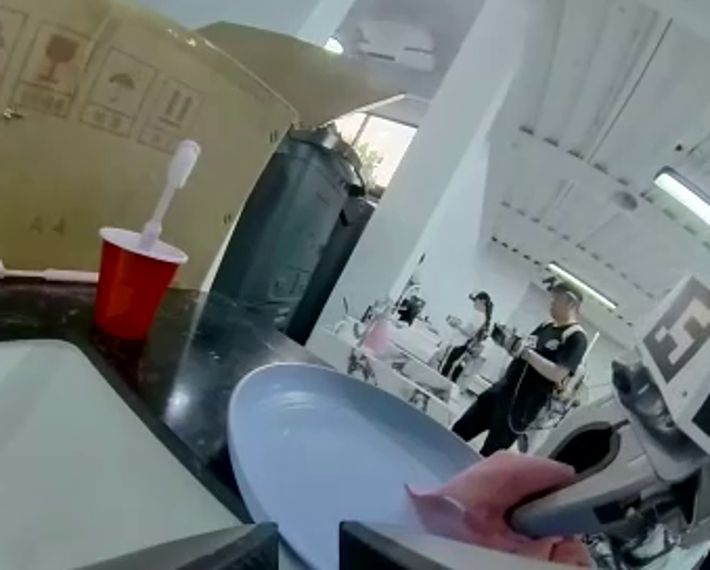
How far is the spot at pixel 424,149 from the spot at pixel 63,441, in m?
1.548 m
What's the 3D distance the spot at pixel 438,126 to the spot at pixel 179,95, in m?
1.363 m
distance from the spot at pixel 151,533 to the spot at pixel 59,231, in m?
0.297 m
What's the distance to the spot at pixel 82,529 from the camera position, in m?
0.076 m
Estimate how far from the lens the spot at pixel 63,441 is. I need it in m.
0.110 m
